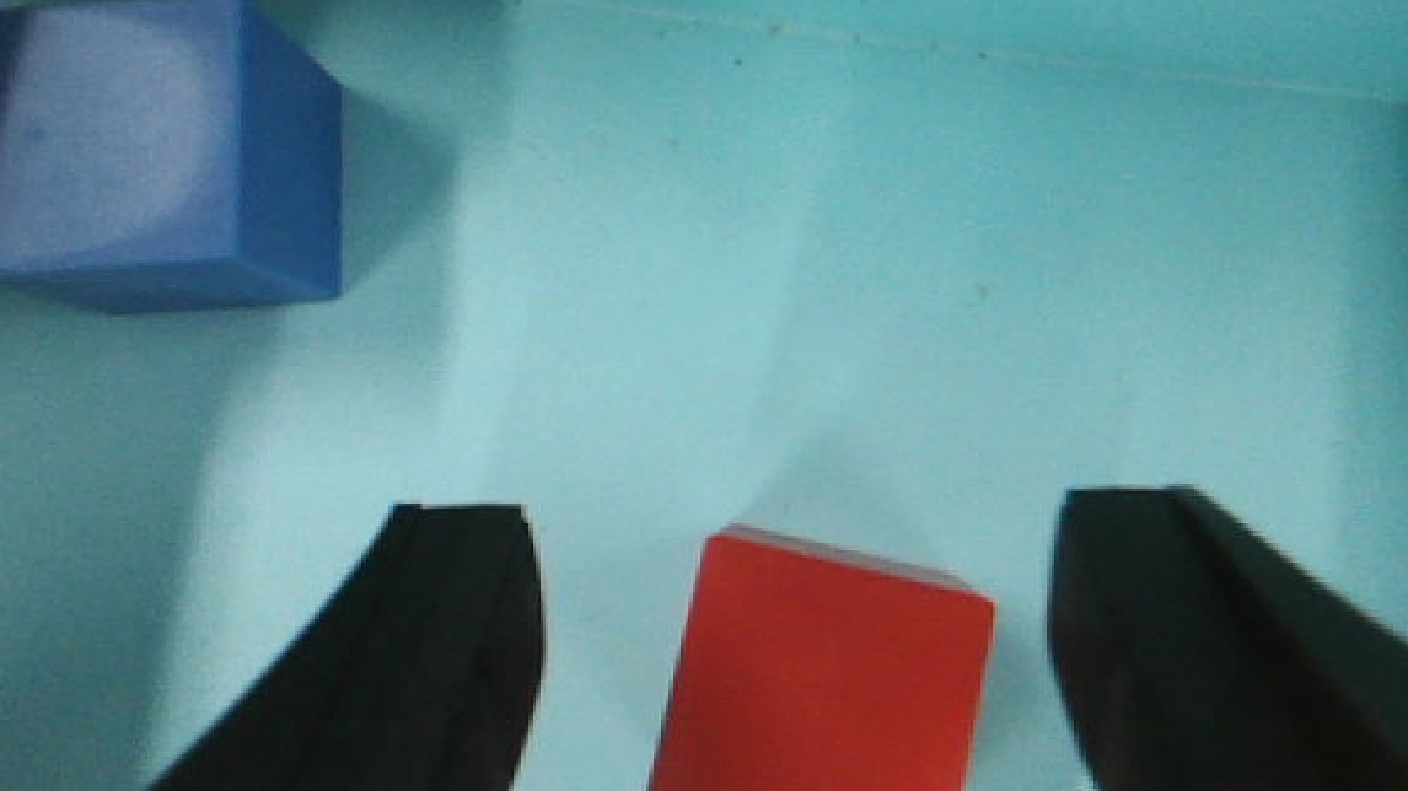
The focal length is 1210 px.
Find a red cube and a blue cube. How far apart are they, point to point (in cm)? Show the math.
Red cube: pixel (821, 711), depth ≈ 14.6 cm
Blue cube: pixel (168, 128), depth ≈ 16.0 cm
Gap across the image ≈ 11.1 cm
Depth gap = 16.0 - 14.6 = 1.4 cm
Distance = √(gap across the image² + depth gap²) = √(11.1² + 1.4²) = 11.2 cm
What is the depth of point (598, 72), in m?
0.200
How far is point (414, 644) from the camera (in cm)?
9.0
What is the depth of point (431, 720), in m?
0.083
